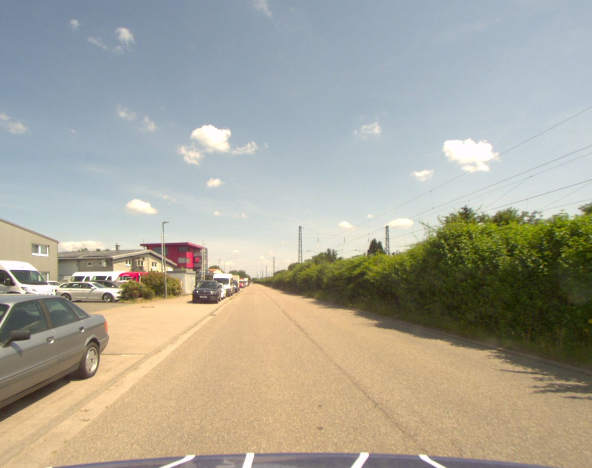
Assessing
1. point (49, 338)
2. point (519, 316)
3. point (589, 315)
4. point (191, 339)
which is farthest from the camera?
point (191, 339)

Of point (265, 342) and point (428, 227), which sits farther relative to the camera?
point (428, 227)

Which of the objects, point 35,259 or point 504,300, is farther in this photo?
point 35,259

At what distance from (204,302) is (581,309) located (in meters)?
22.1

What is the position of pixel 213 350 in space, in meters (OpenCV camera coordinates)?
(-2.05, 2.87, 7.81)

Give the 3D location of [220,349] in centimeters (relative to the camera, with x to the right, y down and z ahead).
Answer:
(-191, 288, 799)

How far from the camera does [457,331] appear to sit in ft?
29.4

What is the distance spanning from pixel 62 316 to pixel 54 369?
89 centimetres

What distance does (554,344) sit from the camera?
6.92 meters

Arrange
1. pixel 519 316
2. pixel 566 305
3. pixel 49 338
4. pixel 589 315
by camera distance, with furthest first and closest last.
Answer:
pixel 519 316 → pixel 566 305 → pixel 589 315 → pixel 49 338

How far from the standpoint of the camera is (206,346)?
8.22 m

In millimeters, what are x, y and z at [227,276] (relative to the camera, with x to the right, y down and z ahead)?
(-7581, 4639, 35402)

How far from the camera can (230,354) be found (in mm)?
7289

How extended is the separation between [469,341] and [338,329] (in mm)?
4010

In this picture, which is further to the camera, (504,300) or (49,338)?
(504,300)

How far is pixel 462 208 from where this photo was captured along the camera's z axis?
4965cm

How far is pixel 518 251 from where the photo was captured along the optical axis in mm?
8482

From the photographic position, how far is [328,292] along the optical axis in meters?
25.0

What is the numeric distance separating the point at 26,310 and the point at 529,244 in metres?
9.25

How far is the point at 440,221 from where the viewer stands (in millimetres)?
10781

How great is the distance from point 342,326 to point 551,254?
20.4 feet

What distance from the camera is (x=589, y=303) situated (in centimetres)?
615

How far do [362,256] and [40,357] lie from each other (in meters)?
16.9
